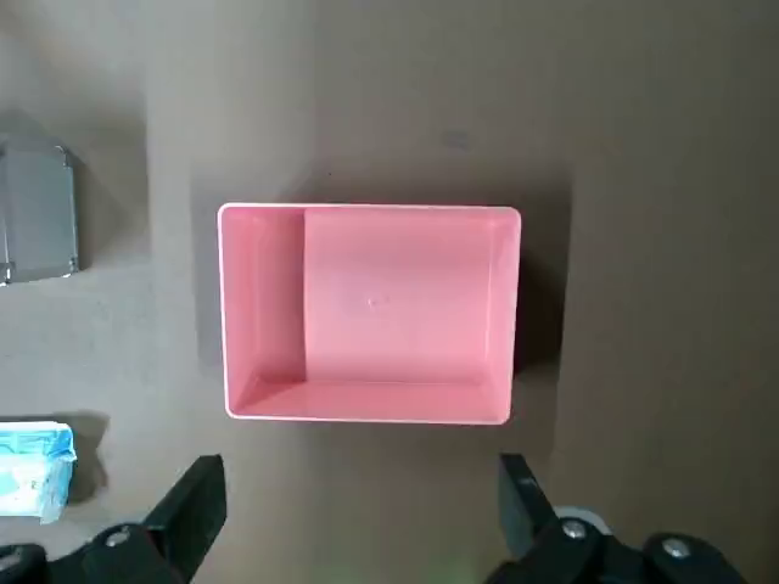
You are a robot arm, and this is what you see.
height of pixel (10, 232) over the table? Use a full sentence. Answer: Relative to the table, the height of pixel (10, 232) is 4.5 in.
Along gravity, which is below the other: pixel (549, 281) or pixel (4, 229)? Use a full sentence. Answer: The one that's lower is pixel (549, 281).
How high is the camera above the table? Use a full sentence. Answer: The camera is 23.7 in above the table.
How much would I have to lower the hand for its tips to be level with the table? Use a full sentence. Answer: To bring its tips level with the table, the hand must descend 18.0 in.
